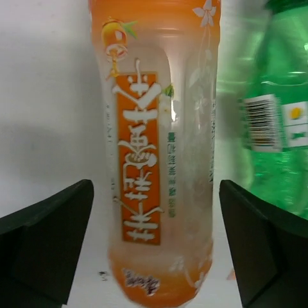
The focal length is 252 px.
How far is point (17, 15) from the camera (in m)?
0.147
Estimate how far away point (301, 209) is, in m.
0.140
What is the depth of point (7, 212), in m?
0.172
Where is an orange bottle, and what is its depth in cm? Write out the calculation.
Position in the image: (160, 161)
Edge pixels: (108, 153), (213, 153)
Size in the image = 213 − 108 = 105 px
True size ≈ 5.3 cm
Distance from the camera = focal length × true size / size in the image = 252 × 5.3 / 105 = 12.7 cm
